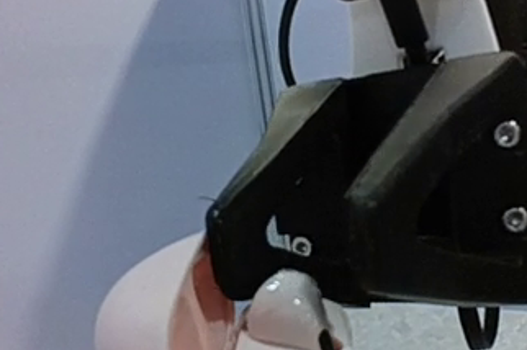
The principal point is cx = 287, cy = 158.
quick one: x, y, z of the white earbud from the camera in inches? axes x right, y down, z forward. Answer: 0.0, 1.0, 3.4
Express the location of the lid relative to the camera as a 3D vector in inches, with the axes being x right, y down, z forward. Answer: -0.6, 0.9, 2.9
